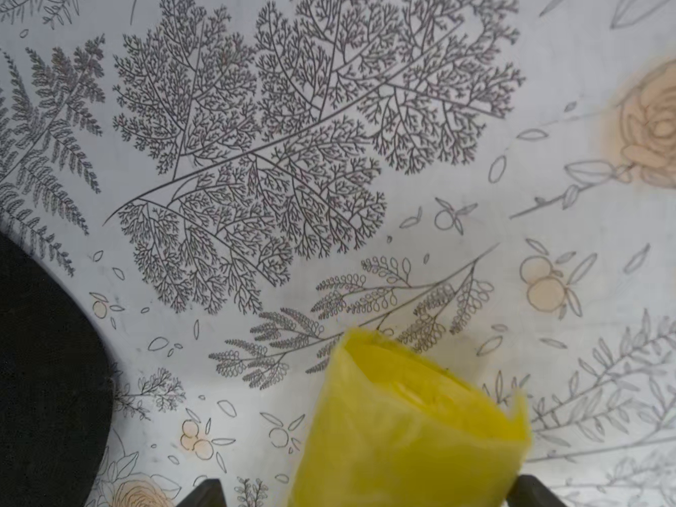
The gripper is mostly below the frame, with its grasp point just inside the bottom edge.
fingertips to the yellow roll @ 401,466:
3.0 centimetres.
